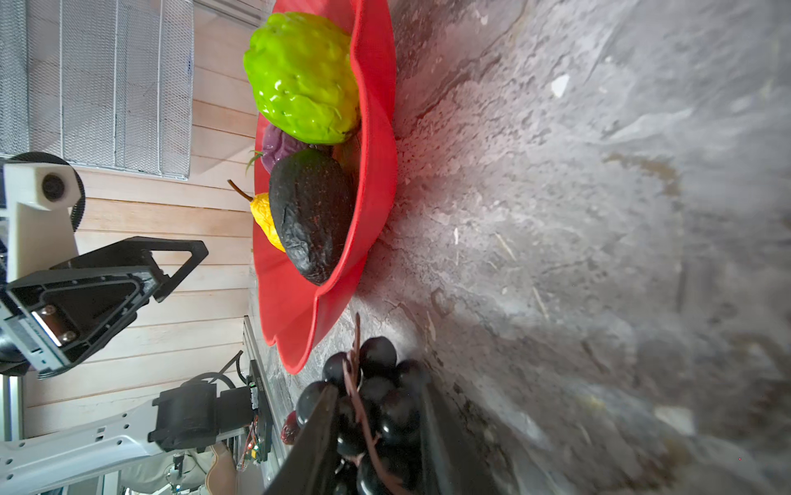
Prompt: Would the tool's pointing direction hit within 4 centimeters of the dark avocado at pixel [311, 194]? (yes/no)
Response: No

Prompt: Does the red fruit bowl at pixel [303, 308] appear on the left or right relative to the tool tip?
Response: Left

Prompt: How far back from the lens is the red fruit bowl at pixel [303, 308] (centimetres)?
Response: 20.6 centimeters

Prompt: If I want the fingers aimed exactly at the bumpy green ball at pixel [300, 76], how do I shift them without going forward (centimetres)?
Response: Left by 3.9 centimeters / up by 9.5 centimeters

